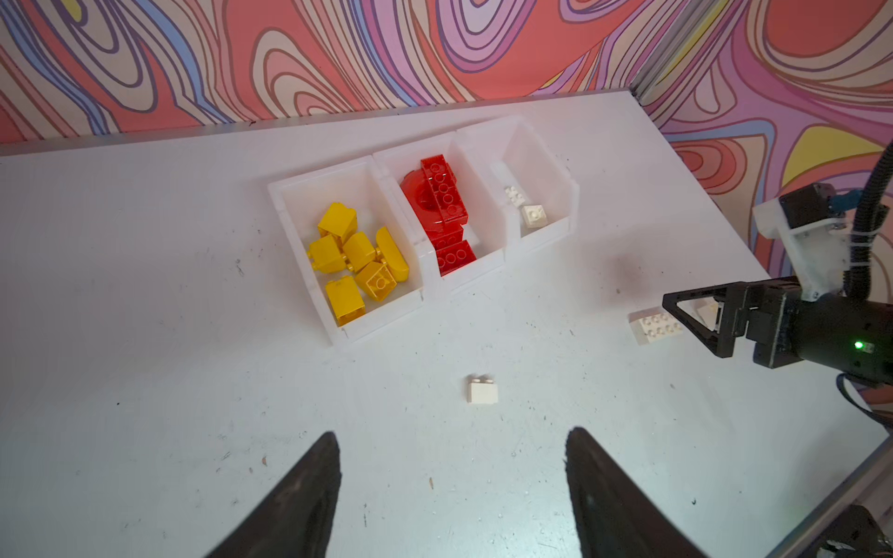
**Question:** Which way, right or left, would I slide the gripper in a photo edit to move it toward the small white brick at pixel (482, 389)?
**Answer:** Right.

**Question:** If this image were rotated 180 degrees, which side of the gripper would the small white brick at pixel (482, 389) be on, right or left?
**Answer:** Left.

